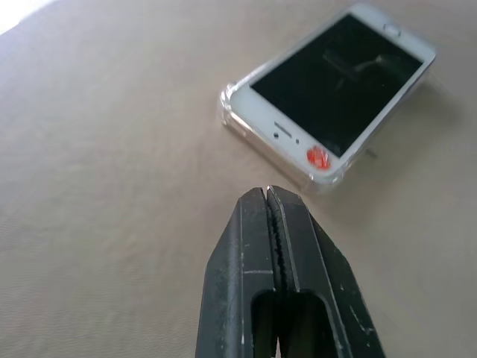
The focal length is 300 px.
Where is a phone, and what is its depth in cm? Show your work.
Position in the image: (308, 108)
Endpoints: (286, 53), (378, 126)
Size in the image = √((378 - 286)² + (126 - 53)²) = 117 px
Physical size ≈ 5.7 cm
Depth = focal length · physical size / size in the image = 300 · 5.7 / 117 = 14.6 cm
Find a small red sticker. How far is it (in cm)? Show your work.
Position in the image: (318, 158)
Endpoints: (310, 149), (329, 168)
Size in the image = √((329 - 310)² + (168 - 149)²) = 27 px
Physical size ≈ 1.1 cm
Depth = focal length · physical size / size in the image = 300 · 1.1 / 27 = 12.2 cm
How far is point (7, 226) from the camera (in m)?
0.10
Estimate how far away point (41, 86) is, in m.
0.13
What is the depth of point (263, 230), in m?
0.07
